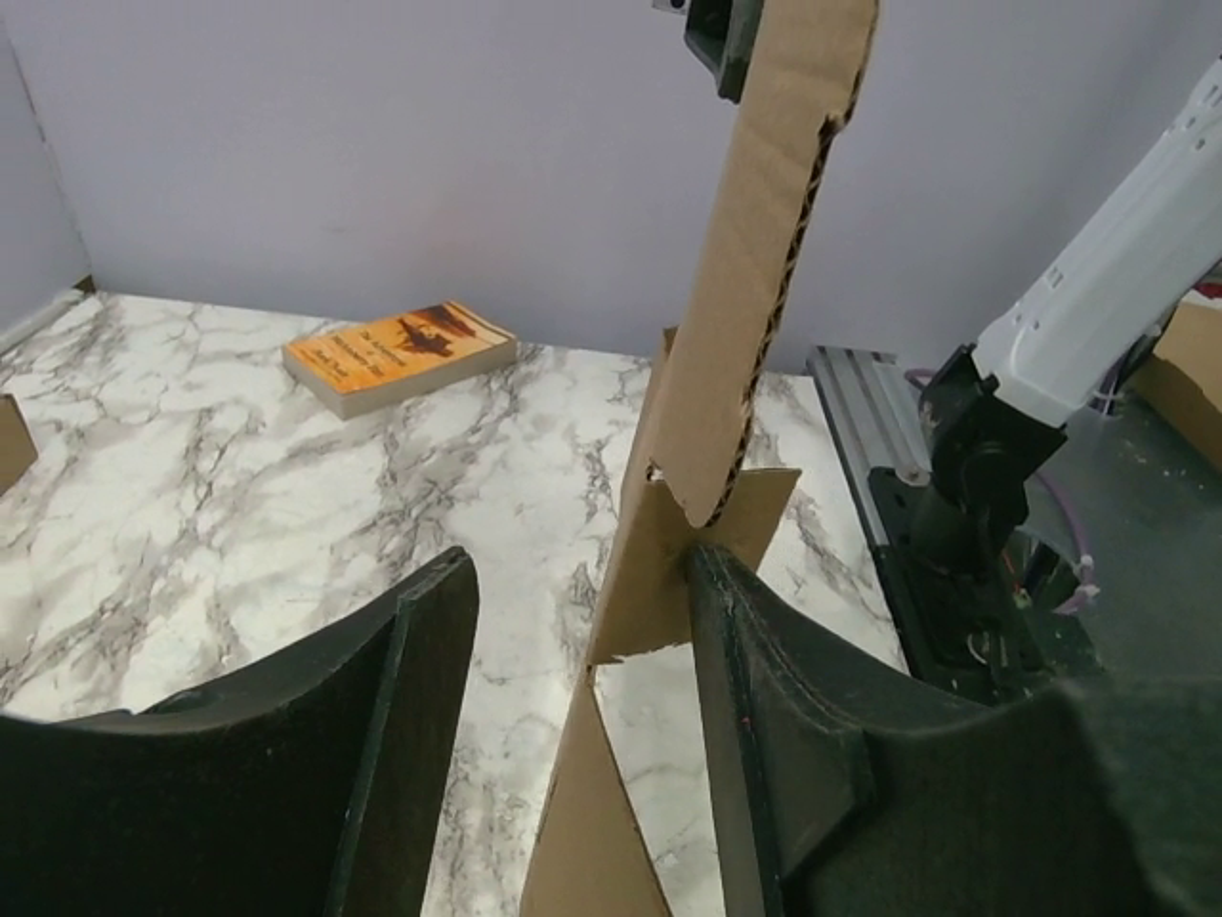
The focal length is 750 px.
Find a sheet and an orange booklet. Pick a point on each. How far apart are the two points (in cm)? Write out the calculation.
Sheet: at (659, 612), depth ≈ 15.8 cm
Orange booklet: at (398, 356), depth ≈ 64.8 cm
Gap in the image plane ≈ 23.7 cm
Depth gap = 64.8 - 15.8 = 49.0 cm
Total distance = sqrt(gap in the image plane^2 + depth gap^2) = sqrt(23.7^2 + 49.0^2) = 54.4 cm
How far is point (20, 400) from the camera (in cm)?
57.3
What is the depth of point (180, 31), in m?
0.625
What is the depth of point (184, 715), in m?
0.067
